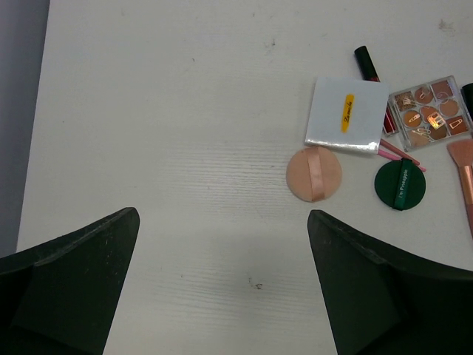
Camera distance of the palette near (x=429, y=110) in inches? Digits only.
12.2
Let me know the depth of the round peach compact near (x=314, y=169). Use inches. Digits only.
11.9
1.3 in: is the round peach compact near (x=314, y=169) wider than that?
Yes
